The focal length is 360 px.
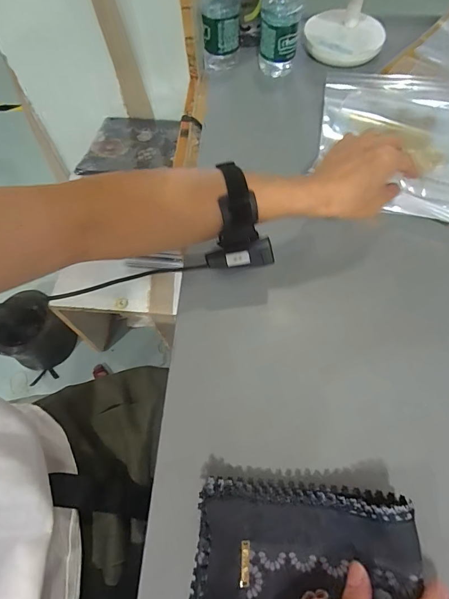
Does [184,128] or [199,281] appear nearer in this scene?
[199,281]

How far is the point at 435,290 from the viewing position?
1.440 feet

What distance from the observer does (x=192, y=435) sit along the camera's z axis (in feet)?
1.39

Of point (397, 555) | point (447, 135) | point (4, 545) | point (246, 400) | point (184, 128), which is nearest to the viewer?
point (397, 555)

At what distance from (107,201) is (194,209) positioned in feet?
0.26

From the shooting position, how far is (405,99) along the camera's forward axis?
1.681 feet

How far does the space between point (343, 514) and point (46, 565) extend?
0.910ft

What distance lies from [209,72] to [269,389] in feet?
1.75

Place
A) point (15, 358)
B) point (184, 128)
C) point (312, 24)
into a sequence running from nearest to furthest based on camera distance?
point (184, 128), point (312, 24), point (15, 358)

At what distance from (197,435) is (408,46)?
686 mm

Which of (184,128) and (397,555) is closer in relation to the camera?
(397,555)

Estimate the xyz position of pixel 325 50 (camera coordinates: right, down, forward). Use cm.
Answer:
(16.7, -41.2, 58.2)

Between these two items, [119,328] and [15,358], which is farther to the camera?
[119,328]

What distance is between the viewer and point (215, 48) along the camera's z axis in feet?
1.89

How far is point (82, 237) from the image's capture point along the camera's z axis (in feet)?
1.04

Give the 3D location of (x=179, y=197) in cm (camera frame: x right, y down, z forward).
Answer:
(-4.1, -9.4, 33.4)

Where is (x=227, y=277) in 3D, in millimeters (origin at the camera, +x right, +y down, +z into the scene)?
(3, -25, 410)

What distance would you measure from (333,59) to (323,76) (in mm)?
47

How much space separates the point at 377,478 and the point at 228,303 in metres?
0.22

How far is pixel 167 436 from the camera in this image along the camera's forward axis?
417mm

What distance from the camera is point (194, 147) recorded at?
1.812 feet

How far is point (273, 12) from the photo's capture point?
51.5 cm

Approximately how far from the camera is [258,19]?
22.57 inches
